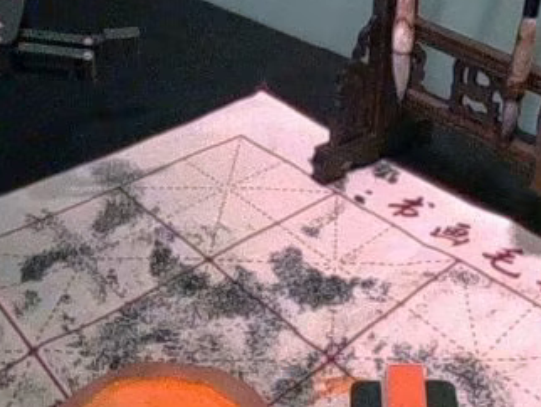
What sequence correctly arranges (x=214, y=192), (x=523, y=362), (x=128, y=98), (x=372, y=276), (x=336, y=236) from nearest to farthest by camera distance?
1. (x=523, y=362)
2. (x=372, y=276)
3. (x=336, y=236)
4. (x=214, y=192)
5. (x=128, y=98)

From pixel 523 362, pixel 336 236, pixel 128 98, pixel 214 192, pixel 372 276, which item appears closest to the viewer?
pixel 523 362

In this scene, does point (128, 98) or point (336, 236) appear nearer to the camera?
point (336, 236)

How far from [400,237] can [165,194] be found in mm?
152

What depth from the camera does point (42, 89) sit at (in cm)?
55.7

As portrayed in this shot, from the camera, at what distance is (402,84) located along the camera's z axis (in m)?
0.393

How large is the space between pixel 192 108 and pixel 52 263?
0.187 m

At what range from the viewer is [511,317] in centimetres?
32.2

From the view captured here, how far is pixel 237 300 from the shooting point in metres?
0.350

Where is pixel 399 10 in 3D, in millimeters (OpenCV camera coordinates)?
(73, -109, 366)

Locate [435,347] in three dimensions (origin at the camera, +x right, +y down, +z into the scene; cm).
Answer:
(8.0, 6.9, 31.2)

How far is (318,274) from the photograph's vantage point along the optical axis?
1.187ft

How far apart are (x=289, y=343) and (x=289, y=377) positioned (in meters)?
0.021

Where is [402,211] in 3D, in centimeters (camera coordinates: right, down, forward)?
(8.2, 0.5, 40.2)

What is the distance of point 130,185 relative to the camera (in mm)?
442

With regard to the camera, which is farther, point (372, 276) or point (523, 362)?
point (372, 276)

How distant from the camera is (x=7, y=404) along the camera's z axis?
308mm

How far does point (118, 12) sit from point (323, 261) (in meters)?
0.442

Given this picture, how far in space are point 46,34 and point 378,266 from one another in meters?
0.210

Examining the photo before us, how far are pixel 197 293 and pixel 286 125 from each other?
18.2 cm

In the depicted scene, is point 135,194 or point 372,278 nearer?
point 372,278

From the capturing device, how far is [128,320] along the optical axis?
0.344m

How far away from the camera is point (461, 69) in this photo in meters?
0.364
